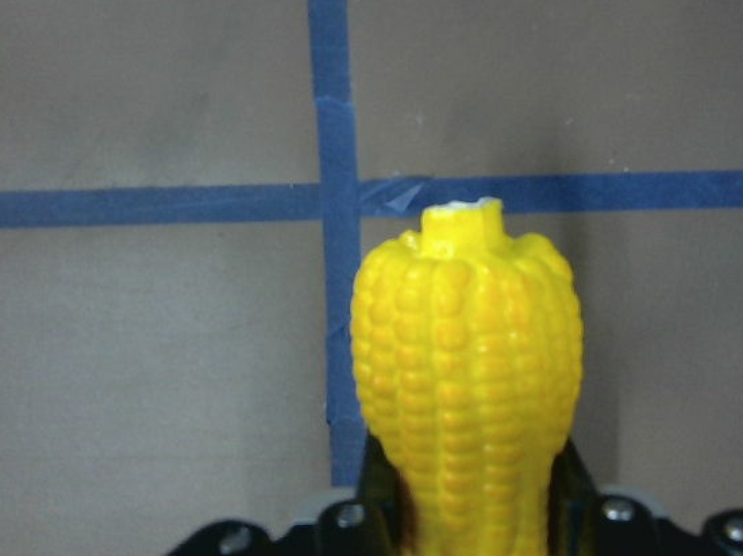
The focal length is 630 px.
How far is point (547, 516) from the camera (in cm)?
13.4
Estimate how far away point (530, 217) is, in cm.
16.8
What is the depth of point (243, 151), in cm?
16.7
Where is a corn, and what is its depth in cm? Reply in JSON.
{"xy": [465, 329], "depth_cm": 11.6}
